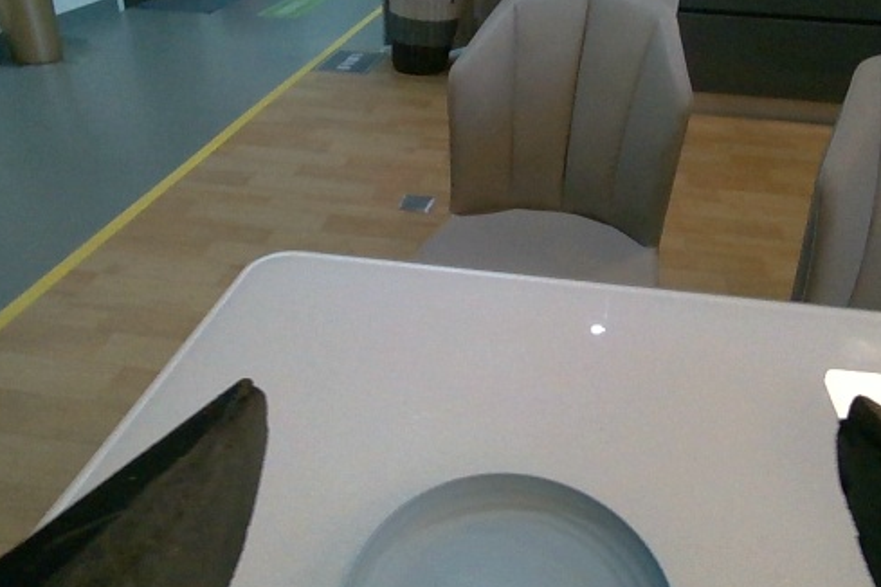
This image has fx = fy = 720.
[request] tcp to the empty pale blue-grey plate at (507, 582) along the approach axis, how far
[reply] 8.5 inches.
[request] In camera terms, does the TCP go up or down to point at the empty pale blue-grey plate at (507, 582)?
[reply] Down.
